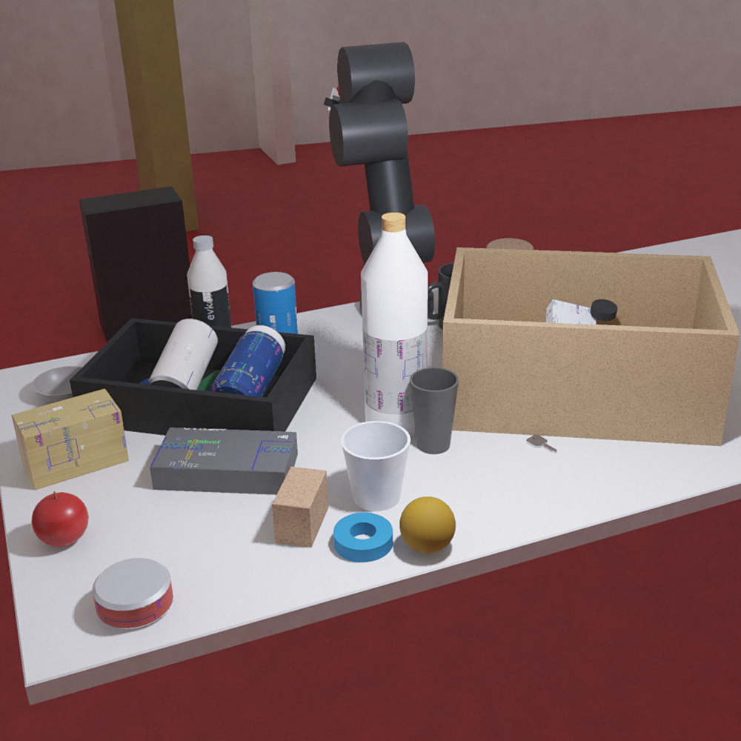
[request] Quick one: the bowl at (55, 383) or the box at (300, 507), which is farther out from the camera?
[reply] I think the bowl.
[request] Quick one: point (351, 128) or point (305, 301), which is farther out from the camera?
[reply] I think point (305, 301).
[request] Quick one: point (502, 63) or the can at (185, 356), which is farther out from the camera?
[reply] I think point (502, 63).
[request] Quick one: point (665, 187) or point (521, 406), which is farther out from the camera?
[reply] I think point (665, 187).
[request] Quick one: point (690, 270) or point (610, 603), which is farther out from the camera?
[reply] I think point (610, 603).
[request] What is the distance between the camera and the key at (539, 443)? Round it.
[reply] Approximately 1.4 m.
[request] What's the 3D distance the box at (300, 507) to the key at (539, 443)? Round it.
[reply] About 0.4 m, straight-line.
